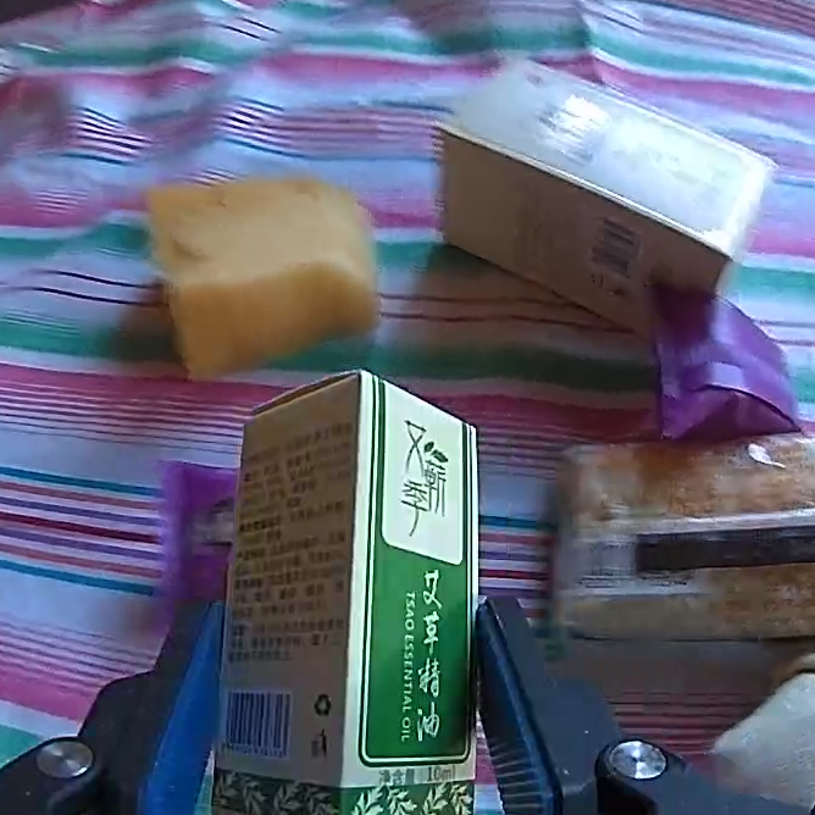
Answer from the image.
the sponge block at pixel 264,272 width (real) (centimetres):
7
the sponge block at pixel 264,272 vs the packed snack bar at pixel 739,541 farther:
sponge block
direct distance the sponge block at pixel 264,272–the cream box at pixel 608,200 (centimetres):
10
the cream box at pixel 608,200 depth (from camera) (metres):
0.19
